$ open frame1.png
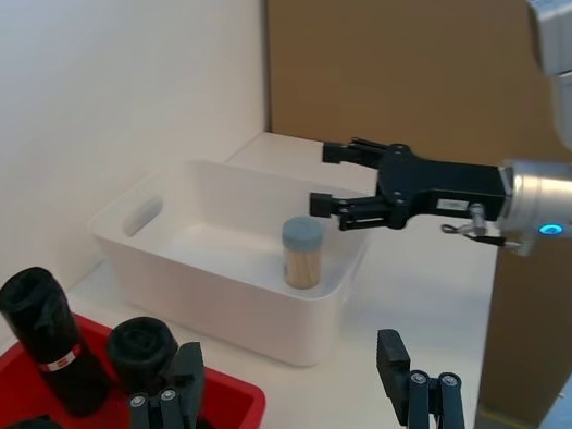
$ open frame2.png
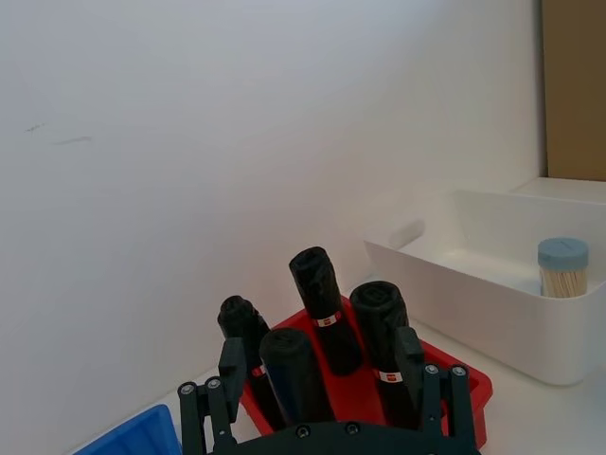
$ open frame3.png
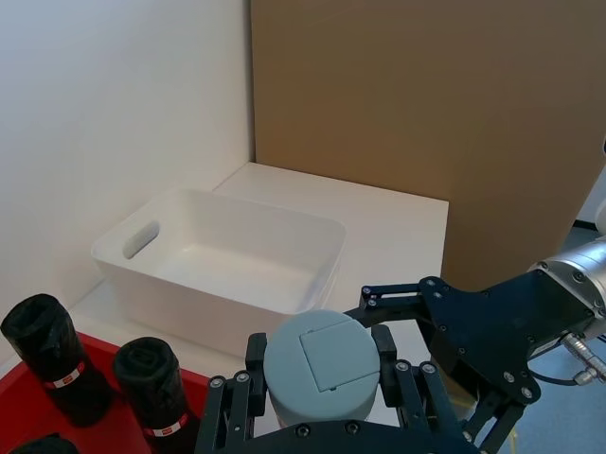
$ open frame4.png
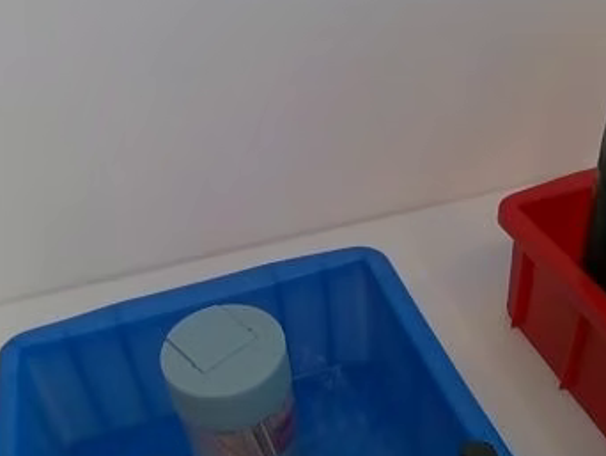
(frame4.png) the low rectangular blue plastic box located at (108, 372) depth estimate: 12.1 inches
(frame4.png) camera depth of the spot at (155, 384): 12.6 inches
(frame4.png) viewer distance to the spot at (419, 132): 17.1 inches
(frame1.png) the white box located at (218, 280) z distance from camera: 16.1 inches
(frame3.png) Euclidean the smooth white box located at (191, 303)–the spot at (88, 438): 6.6 inches
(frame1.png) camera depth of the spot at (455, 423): 5.8 inches
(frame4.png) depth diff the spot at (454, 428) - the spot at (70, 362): -1.7 inches
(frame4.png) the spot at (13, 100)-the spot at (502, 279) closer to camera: the spot at (13, 100)
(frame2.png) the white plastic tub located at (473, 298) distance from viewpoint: 15.2 inches
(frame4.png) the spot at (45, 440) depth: 11.3 inches
